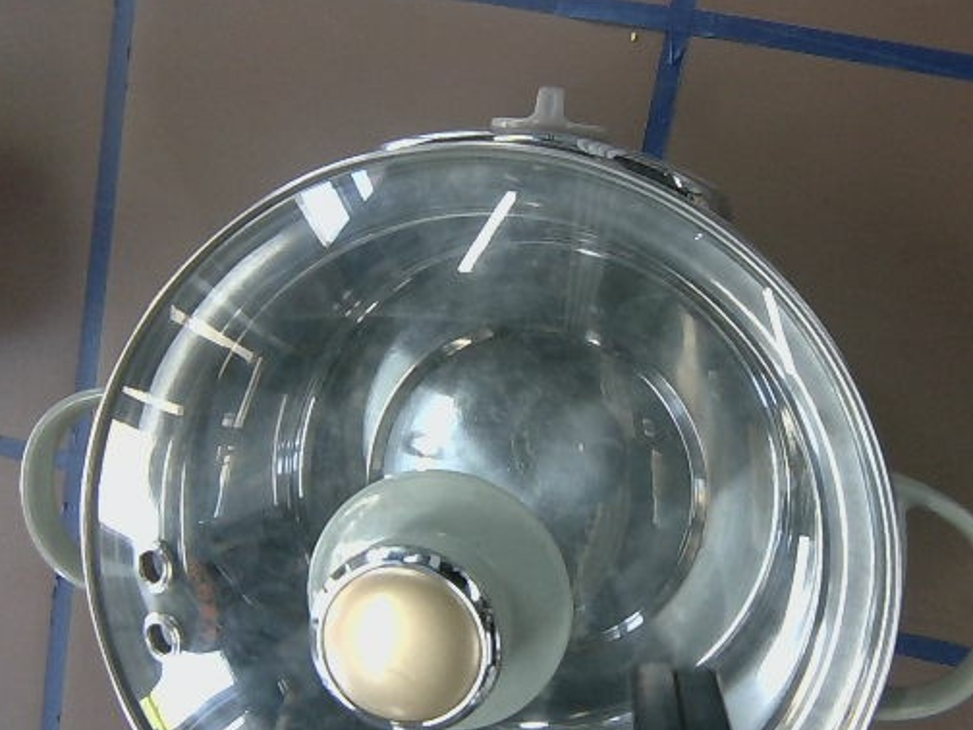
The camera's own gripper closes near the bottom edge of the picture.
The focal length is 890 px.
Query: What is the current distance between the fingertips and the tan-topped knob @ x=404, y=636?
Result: 0.071 meters
